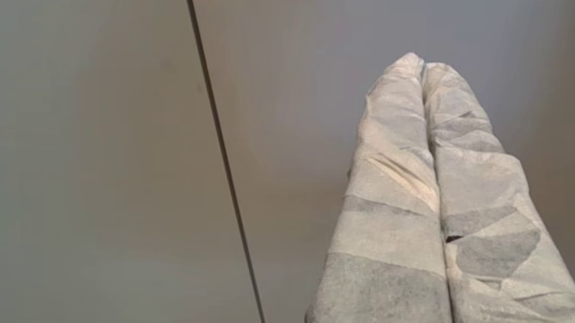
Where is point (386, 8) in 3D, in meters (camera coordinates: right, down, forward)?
(0.081, -0.127, 0.454)

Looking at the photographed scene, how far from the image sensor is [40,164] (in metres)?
0.590

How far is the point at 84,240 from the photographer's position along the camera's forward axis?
675 millimetres

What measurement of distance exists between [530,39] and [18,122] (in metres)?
0.469

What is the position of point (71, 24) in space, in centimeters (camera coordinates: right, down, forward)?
(-17.3, -11.2, 47.5)

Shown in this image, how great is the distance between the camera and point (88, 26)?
1.562ft

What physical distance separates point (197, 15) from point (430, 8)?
19.2 cm

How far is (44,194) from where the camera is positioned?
0.621m

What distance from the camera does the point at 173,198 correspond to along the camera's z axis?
626mm

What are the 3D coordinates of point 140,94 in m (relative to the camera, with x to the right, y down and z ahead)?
(-0.131, -0.062, 0.526)

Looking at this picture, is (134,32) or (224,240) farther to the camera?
(224,240)

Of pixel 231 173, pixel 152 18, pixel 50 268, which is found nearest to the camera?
pixel 152 18

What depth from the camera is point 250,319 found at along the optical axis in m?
0.802

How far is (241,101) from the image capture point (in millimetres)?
528

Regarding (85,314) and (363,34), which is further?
(85,314)

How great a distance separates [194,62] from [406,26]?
18.5 centimetres

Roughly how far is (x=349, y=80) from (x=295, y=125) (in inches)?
2.90

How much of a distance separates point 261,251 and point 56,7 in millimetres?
356

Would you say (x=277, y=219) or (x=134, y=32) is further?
(x=277, y=219)

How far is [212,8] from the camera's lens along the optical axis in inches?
18.10

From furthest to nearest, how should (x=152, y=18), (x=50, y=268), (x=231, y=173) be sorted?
(x=50, y=268) > (x=231, y=173) > (x=152, y=18)

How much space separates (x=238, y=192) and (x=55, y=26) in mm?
242

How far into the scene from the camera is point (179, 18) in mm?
467
